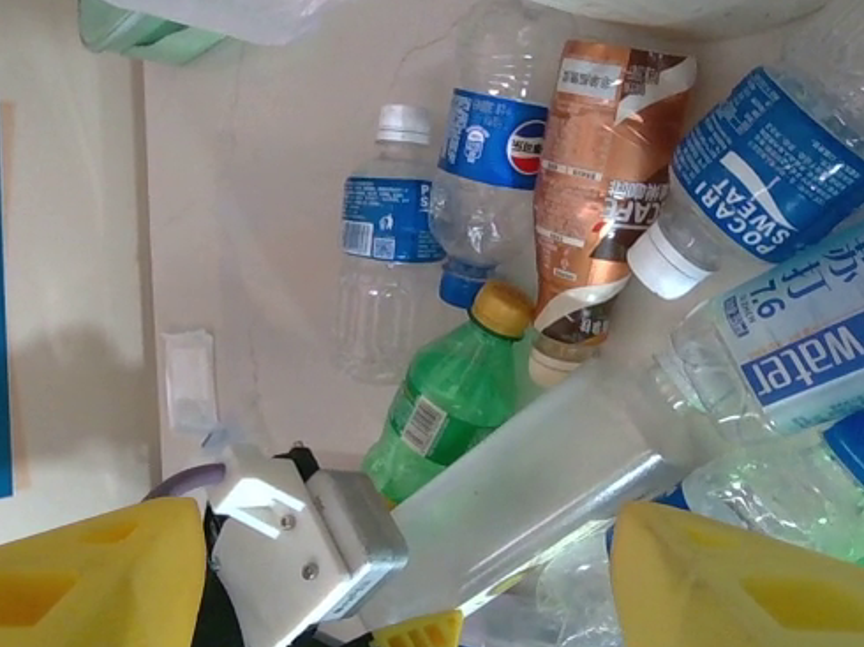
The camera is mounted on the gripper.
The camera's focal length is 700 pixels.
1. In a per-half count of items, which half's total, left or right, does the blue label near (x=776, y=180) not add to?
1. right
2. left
2.
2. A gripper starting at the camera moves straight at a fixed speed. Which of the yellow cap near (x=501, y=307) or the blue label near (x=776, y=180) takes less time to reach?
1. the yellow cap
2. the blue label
2.
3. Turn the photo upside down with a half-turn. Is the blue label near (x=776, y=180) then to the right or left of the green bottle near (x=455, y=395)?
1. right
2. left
2.
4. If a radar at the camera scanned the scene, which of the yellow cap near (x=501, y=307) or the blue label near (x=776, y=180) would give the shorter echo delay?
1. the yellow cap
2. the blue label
2.
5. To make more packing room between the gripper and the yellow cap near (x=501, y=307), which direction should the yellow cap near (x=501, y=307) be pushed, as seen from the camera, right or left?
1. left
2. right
2.
